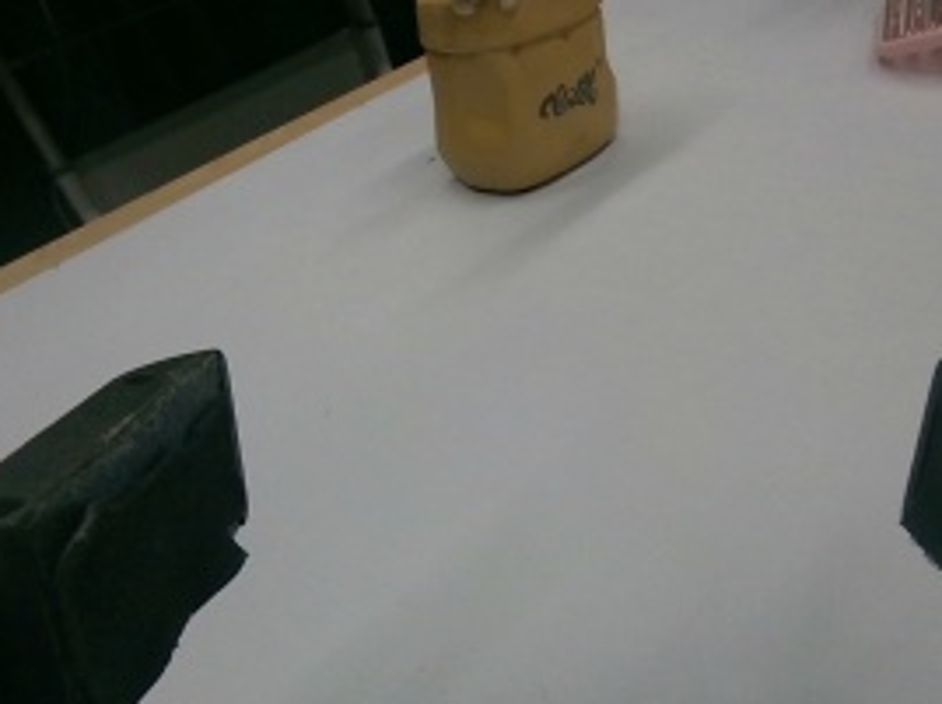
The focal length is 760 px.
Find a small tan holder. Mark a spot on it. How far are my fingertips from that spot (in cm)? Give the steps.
Where the fingertips would meet: pixel (589, 434), depth ≈ 11.2 cm
Small tan holder: pixel (520, 64), depth ≈ 30.0 cm
Ahead = object depth - fingertip depth = 30.0 - 11.2 = 18.8 cm
Right of the fingertips ≈ -1.1 cm
Down from the fingertips ≈ -14.3 cm
Total distance = sqrt(ahead^2 + right^2 + down^2) = sqrt(18.8^2 + (-1.1)^2 + (-14.3)^2) = 23.6 cm
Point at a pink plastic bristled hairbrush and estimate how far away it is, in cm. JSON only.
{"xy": [940, 33], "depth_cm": 33.5}
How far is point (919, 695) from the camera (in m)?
0.143
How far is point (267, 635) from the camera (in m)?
0.185
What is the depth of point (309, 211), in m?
0.373
